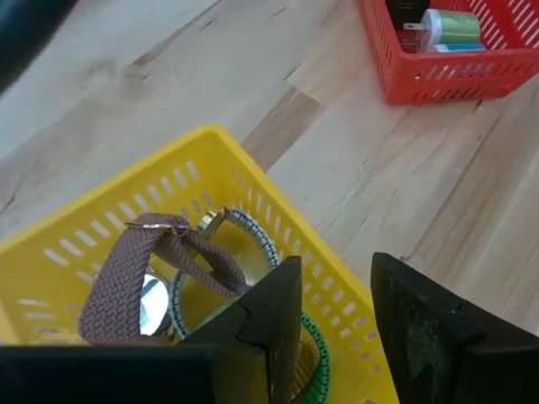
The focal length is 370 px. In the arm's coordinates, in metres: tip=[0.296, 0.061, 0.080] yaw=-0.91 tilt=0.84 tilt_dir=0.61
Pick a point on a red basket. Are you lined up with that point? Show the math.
Red basket: pixel (530, 35)
Spot straight below the gripper: (320, 315)
Offset right in the picture ≈ 0.139 m
Offset up in the picture ≈ 0.174 m
Picture right, in the arm's axes = (cos(yaw), sin(yaw)) = (cos(-0.91), sin(-0.91)) = (0.614, -0.790)
Picture up, in the arm's axes = (-sin(yaw), cos(yaw)) = (0.790, 0.614)
Move = offset right × picture right + offset up × picture up = 0.139 × (0.614, -0.790) + 0.174 × (0.790, 0.614) = (0.223, -0.003) m
Target = tip + move = (0.296, 0.061) + (0.223, -0.003) = (0.519, 0.058) m
Distance to move = √(0.223² + (-0.003)²) = 0.223 m
Lined up (within 0.02 m)? 0.223 ≥ 0.02, so no
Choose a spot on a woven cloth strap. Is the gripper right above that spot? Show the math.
Woven cloth strap: pixel (110, 310)
Spot straight below the gripper: (320, 315)
Offset right in the picture ≈ -0.077 m
Offset up in the picture ≈ -0.007 m
Picture right, in the arm's axes = (cos(yaw), sin(yaw)) = (cos(-0.91), sin(-0.91)) = (0.614, -0.790)
Picture up, in the arm's axes = (-sin(yaw), cos(yaw)) = (0.790, 0.614)
Move = offset right × picture right + offset up × picture up = -0.077 × (0.614, -0.790) + (-0.007) × (0.790, 0.614) = (-0.053, 0.057) m
Target = tip + move = (0.296, 0.061) + (-0.053, 0.057) = (0.243, 0.118) m
Distance to move = √((-0.053)² + 0.057²) = 0.078 m
Lined up (within 0.02 m)? 0.078 ≥ 0.02, so no
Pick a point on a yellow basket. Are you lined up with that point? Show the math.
Yellow basket: pixel (200, 175)
Spot straight below the gripper: (320, 315)
Offset right in the picture ≈ -0.060 m
Offset up in the picture ≈ 0.064 m
Picture right, in the arm's axes = (cos(yaw), sin(yaw)) = (cos(-0.91), sin(-0.91)) = (0.614, -0.790)
Picture up, in the arm's axes = (-sin(yaw), cos(yaw)) = (0.790, 0.614)
Move = offset right × picture right + offset up × picture up = -0.060 × (0.614, -0.790) + 0.064 × (0.790, 0.614) = (0.014, 0.087) m
Target = tip + move = (0.296, 0.061) + (0.014, 0.087) = (0.310, 0.148) m
Distance to move = √(0.014² + 0.087²) = 0.088 m
Lined up (within 0.02 m)? 0.088 ≥ 0.02, so no
